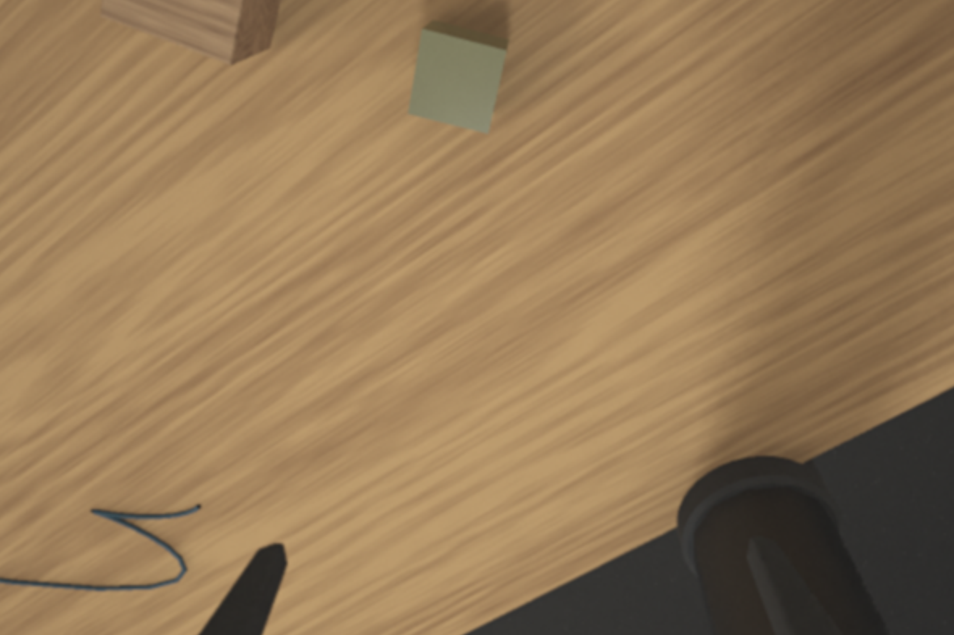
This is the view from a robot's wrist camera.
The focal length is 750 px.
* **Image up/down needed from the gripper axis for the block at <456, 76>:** Up
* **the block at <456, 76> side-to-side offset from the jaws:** Left 23 mm
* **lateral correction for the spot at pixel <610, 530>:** Right
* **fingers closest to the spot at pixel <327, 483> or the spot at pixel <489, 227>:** The spot at pixel <489, 227>
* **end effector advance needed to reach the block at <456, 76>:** 220 mm
